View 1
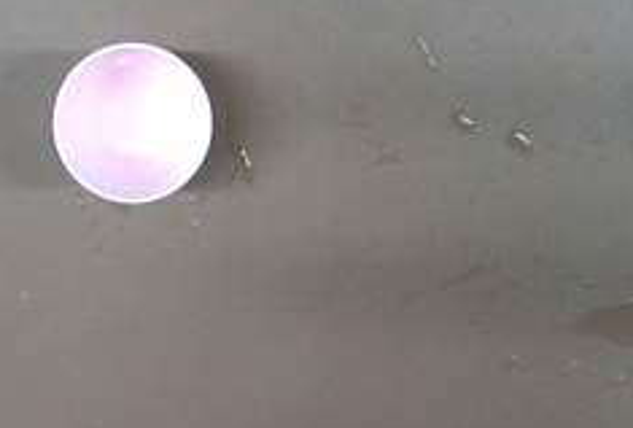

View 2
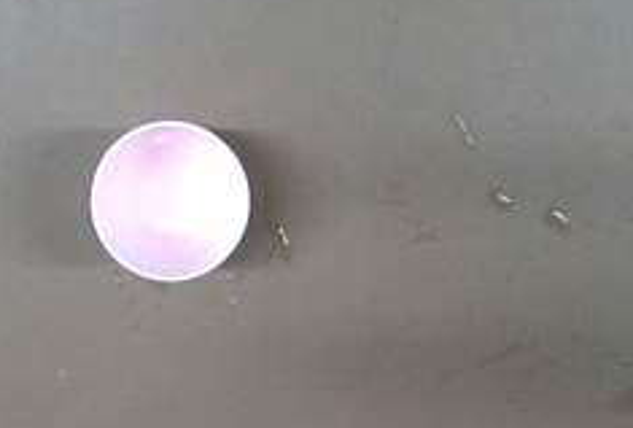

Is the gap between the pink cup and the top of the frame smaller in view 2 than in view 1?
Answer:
no
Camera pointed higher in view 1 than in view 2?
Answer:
no
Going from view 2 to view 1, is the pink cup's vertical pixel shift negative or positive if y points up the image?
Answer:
positive
